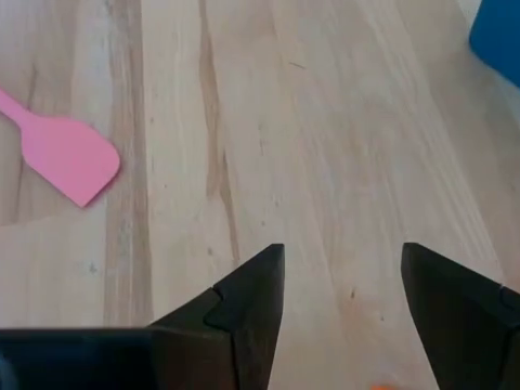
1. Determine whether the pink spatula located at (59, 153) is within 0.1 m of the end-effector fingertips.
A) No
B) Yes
A)
